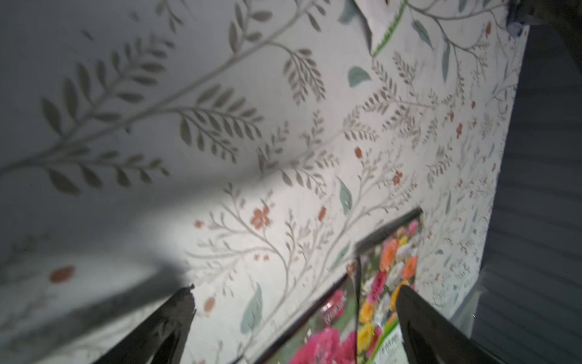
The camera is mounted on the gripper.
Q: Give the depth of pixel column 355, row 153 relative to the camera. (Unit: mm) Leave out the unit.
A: 148
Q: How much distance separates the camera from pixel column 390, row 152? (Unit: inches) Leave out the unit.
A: 6.8
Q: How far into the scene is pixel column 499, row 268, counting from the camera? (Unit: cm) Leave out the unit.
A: 48.9
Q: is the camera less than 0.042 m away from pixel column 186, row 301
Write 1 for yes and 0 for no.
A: 0
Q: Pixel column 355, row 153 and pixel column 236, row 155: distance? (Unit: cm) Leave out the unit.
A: 8.8
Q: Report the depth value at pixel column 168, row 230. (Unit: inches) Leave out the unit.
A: 3.6
